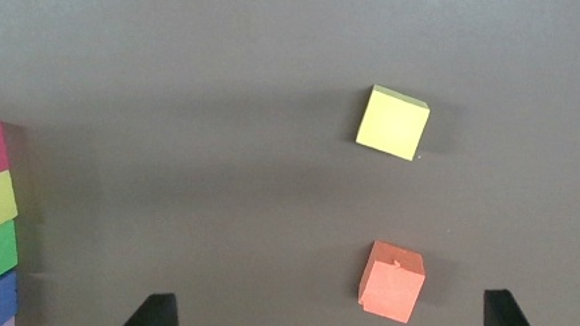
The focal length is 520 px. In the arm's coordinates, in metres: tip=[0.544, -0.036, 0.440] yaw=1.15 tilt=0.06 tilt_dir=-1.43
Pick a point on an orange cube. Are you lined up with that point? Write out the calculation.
Orange cube: at (392, 281)
Where the gripper would land: (371, 112)
Gap right in the picture ~ 0.021 m
Gap up in the picture ~ -0.188 m
Picture right, in the arm's axes = (cos(yaw), sin(yaw)) = (cos(1.15), sin(1.15)) = (0.408, 0.913)
Picture up, in the arm's axes = (-sin(yaw), cos(yaw)) = (-0.913, 0.408)
Move = gap right * picture right + gap up * picture up = 0.021 * (0.408, 0.913) + (-0.188) * (-0.913, 0.408) = (0.180, -0.058) m
New position = tip + move = (0.544, -0.036) + (0.180, -0.058) = (0.724, -0.094) m
Distance to move = sqrt(0.180**2 + (-0.058)**2) = 0.189 m
Lined up (within 0.02 m)? 0.189 >= 0.02, so no
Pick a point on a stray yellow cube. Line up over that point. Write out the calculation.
Stray yellow cube: at (395, 117)
Where the gripper would land: (371, 112)
Gap right in the picture ~ 0.024 m
Gap up in the picture ~ -0.006 m
Picture right, in the arm's axes = (cos(yaw), sin(yaw)) = (cos(1.15), sin(1.15)) = (0.408, 0.913)
Picture up, in the arm's axes = (-sin(yaw), cos(yaw)) = (-0.913, 0.408)
Move = gap right * picture right + gap up * picture up = 0.024 * (0.408, 0.913) + (-0.006) * (-0.913, 0.408) = (0.015, 0.019) m
New position = tip + move = (0.544, -0.036) + (0.015, 0.019) = (0.559, -0.017) m
Distance to move = sqrt(0.015**2 + 0.019**2) = 0.024 m
Lined up already (within 0.02 m)? 0.024 >= 0.02, so no
